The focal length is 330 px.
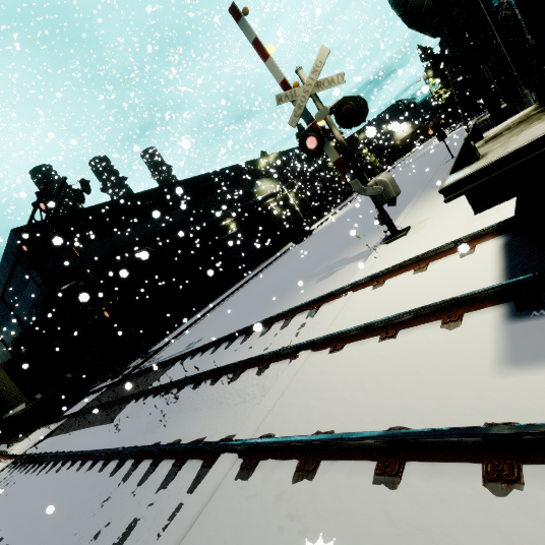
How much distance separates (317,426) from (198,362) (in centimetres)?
761

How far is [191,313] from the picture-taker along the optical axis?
87.8 feet

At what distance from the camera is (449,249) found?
17.8 feet

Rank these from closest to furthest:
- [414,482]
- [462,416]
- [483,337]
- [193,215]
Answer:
[414,482] → [462,416] → [483,337] → [193,215]

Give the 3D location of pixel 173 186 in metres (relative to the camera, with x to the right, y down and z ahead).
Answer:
(-9.06, -7.82, 30.12)

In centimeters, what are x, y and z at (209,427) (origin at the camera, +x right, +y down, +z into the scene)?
(-98, 244, 507)

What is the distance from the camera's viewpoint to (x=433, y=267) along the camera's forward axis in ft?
17.7

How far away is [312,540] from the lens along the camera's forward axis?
2.22 meters

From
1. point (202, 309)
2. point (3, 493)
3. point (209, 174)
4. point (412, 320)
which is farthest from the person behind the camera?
point (209, 174)

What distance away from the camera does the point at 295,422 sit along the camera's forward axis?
3.66 metres

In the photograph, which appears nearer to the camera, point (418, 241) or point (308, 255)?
point (418, 241)

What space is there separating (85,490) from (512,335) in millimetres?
7198

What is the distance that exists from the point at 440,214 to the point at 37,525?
1085 cm

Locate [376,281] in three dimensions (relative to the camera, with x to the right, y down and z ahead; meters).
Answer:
(2.02, 0.18, 6.27)

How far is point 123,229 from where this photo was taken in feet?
83.7

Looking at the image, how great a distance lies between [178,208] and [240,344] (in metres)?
23.5

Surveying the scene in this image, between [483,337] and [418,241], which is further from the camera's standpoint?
[418,241]

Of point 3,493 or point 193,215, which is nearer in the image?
point 3,493

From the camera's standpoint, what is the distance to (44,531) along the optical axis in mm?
5322

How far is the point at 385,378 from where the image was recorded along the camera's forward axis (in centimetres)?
341

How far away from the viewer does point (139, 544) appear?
11.3 ft

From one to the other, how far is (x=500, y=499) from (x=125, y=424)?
943cm

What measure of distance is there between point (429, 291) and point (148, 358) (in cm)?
1795
